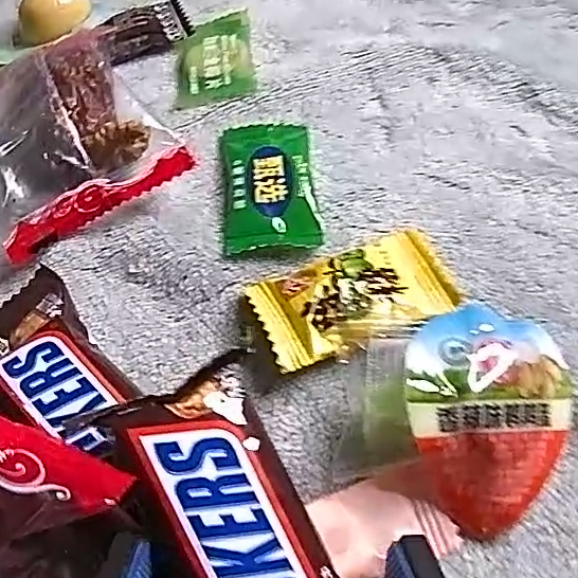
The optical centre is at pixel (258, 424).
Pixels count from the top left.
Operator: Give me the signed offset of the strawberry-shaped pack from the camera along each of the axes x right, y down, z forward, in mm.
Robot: [45, 8, 128]
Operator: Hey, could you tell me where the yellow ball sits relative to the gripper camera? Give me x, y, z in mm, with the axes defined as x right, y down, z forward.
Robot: [-78, -139, 201]
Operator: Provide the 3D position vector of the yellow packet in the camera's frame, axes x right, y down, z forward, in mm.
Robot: [20, -20, 152]
